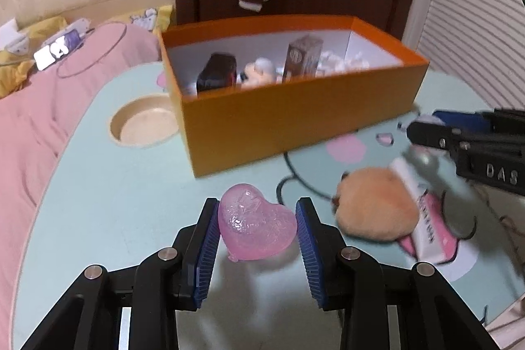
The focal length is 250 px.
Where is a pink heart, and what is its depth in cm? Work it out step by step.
Location: (257, 223)
Endpoints: (250, 184), (264, 259)
Apparent size = √((264 − 250)² + (259 − 184)²) = 76 px
Physical size ≈ 3.6 cm
Depth = focal length × physical size ÷ apparent size = 250 × 3.6 ÷ 76 = 11.8 cm
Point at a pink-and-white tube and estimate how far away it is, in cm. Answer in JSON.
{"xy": [430, 223], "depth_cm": 13.5}
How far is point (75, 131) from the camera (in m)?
0.203
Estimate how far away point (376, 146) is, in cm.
21.0
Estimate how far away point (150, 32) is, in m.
0.613
